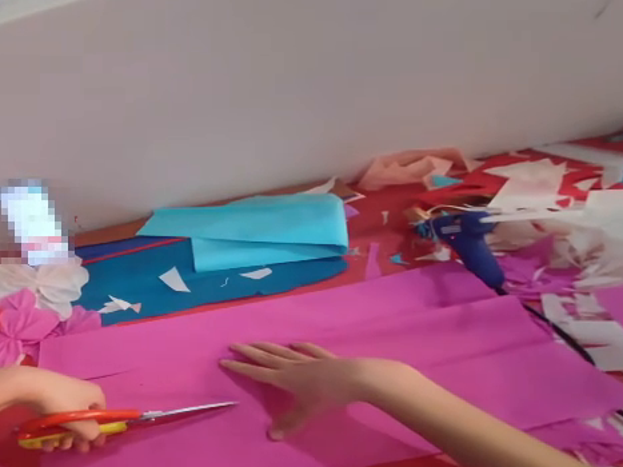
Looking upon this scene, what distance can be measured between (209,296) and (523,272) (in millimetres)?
335

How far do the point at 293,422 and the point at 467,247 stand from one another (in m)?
0.310

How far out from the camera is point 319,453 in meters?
0.349

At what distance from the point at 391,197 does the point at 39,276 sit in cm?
53.2

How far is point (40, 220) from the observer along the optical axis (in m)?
0.529

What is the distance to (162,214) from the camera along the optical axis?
24.77 inches

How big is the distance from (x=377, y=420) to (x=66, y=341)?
0.350 metres

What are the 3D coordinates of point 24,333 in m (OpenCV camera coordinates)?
(-0.341, 0.155, 0.431)

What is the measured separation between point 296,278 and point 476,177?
346mm

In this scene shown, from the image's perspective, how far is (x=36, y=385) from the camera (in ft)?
0.827

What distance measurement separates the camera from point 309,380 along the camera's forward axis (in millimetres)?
355

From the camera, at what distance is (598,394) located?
439 mm

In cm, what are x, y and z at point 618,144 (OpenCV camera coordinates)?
(38.2, -14.3, 85.0)

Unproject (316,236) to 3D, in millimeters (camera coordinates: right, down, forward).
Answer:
(5, 4, 604)

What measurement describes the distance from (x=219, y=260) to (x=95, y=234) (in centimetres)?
20.7

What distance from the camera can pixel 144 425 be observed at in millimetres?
339

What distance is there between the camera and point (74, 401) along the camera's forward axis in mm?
270

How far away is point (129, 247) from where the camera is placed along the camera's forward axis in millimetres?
580
